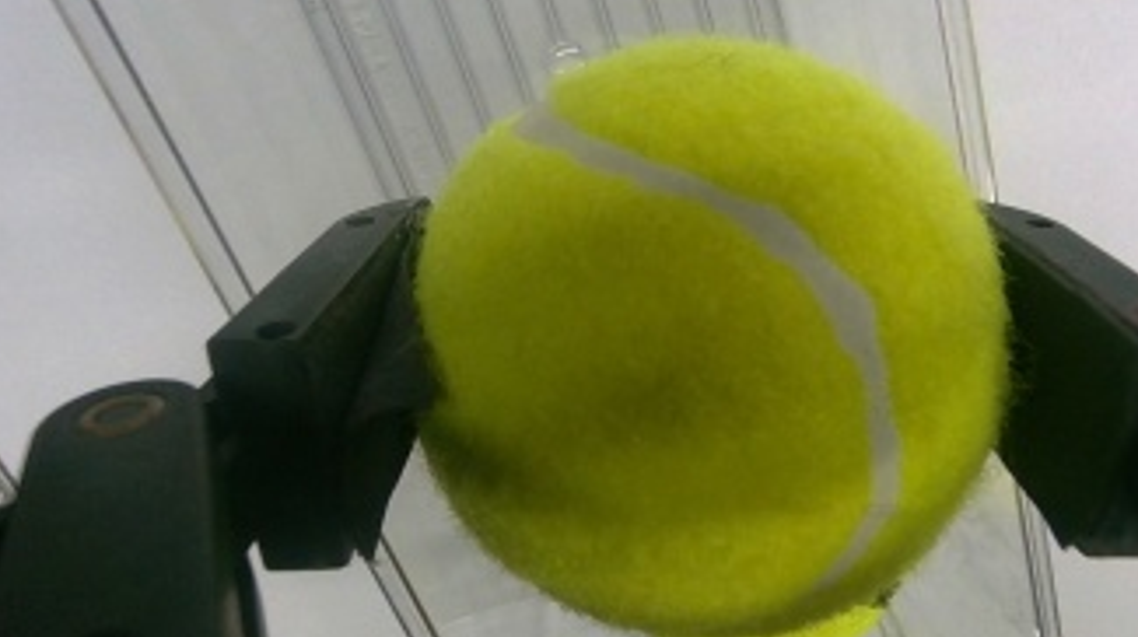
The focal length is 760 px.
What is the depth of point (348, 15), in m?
0.150
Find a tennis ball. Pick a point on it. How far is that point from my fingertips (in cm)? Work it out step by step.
Where the fingertips would meet: pixel (692, 265), depth: about 10.8 cm
Tennis ball: pixel (712, 288), depth: about 7.4 cm
Forward = object depth - fingertip depth = 7.4 - 10.8 = -3.4 cm
Right of the fingertips: about 0.1 cm
Down from the fingertips: about 0.4 cm
Total distance = sqrt(forward^2 + right^2 + down^2) = sqrt((-3.4)^2 + 0.1^2 + 0.4^2) = 3.4 cm
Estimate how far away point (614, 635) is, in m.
0.209
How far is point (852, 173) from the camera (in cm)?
7.5
